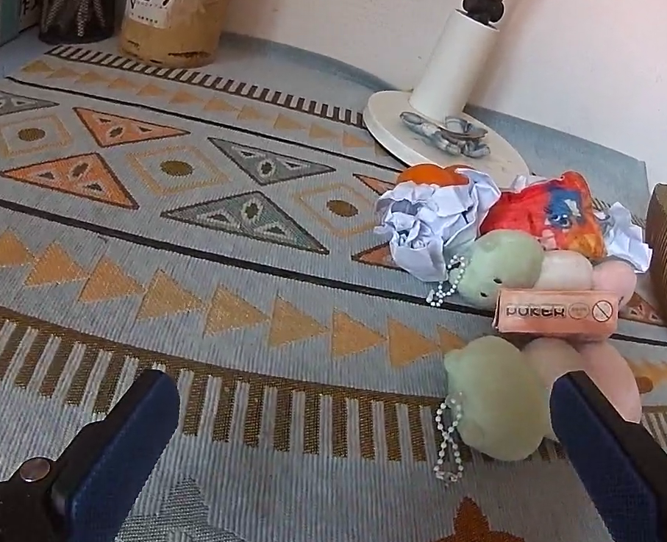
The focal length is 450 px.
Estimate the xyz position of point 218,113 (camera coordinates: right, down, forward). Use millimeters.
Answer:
(-85, -114, 309)

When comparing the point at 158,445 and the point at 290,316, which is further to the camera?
the point at 290,316

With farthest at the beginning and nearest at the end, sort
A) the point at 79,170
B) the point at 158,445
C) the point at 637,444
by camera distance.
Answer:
the point at 79,170
the point at 158,445
the point at 637,444

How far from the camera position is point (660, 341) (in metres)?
0.279

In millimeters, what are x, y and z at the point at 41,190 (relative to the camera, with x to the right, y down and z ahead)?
(-153, -39, 197)

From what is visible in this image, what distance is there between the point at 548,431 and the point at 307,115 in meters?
0.290

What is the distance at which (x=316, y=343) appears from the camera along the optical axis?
0.190 metres

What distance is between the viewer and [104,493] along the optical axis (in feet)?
0.230

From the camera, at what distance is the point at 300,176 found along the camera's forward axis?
280 mm

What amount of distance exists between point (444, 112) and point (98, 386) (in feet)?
1.170

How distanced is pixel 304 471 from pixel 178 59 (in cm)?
33.9

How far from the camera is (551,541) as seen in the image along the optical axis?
0.145 meters

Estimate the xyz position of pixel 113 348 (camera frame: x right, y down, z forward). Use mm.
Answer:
(-83, 30, 155)

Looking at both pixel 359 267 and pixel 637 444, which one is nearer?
pixel 637 444

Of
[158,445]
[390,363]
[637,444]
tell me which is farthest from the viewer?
[390,363]

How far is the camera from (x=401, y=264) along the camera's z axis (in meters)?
0.227

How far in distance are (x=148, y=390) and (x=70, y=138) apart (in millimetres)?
213

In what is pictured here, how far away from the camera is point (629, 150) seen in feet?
1.615

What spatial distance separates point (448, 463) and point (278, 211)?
0.157 metres

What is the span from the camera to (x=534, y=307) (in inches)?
7.34

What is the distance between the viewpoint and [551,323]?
184 millimetres

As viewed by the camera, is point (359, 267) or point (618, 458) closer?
point (618, 458)

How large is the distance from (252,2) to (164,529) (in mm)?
440
